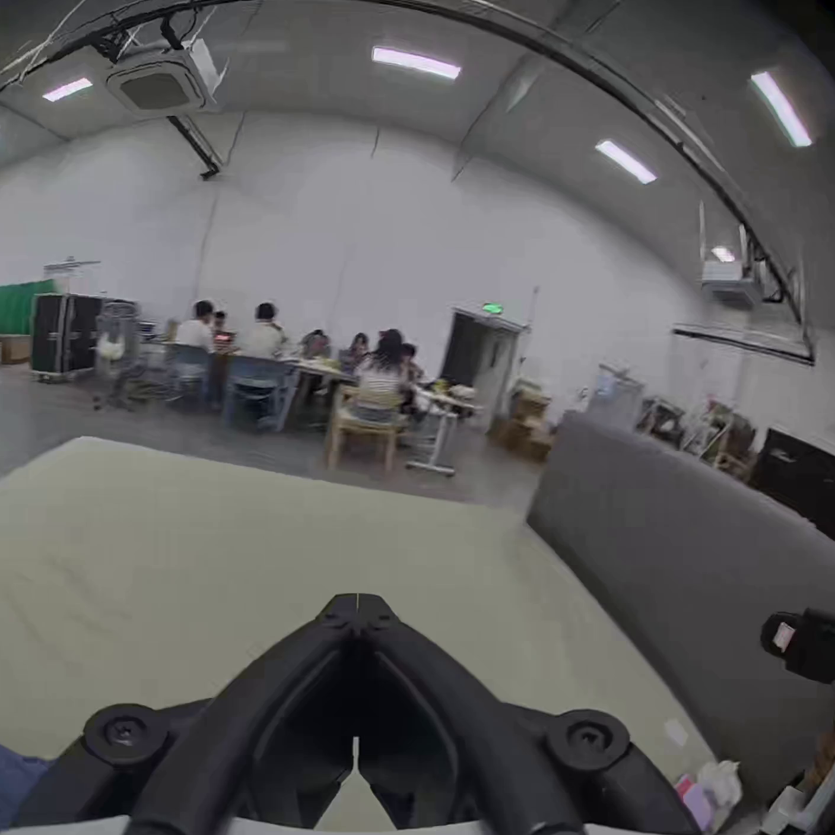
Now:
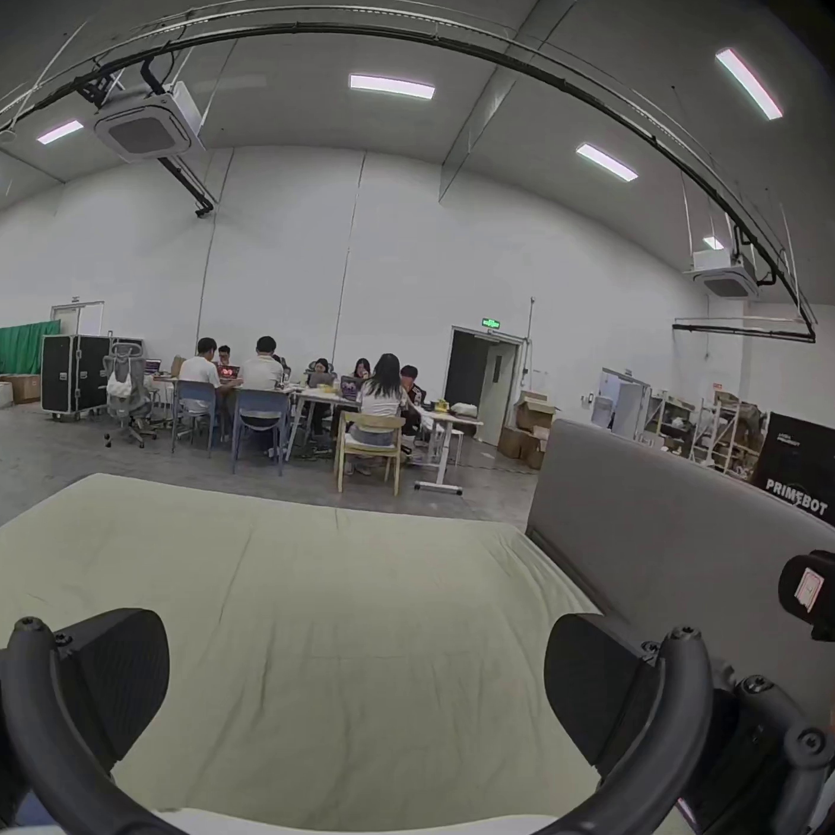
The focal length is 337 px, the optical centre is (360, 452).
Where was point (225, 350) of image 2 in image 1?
[221, 316]
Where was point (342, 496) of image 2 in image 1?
[333, 471]
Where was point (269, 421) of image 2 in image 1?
[263, 390]
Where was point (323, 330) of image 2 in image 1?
[322, 299]
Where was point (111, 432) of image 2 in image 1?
[100, 395]
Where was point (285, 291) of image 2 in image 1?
[286, 260]
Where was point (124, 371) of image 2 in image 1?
[116, 332]
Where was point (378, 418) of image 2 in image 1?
[377, 394]
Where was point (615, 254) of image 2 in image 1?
[622, 254]
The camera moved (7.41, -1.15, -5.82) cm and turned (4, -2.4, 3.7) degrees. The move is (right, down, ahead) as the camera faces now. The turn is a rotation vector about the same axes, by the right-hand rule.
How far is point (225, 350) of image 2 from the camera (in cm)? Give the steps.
In image 1: (221, 316)
Lens distortion: too large to triangulate
Depth by eye ≈ 506.6 cm
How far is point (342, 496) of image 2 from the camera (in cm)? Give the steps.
In image 1: (333, 471)
Lens distortion: small
Corrected for the turn = (333, 471) rotated by (-4, 2.4, -3.7) degrees = (349, 496)
Parallax in x = 349 − 342 = 7 px, too small to triangulate
Depth by eye ≈ 290.6 cm
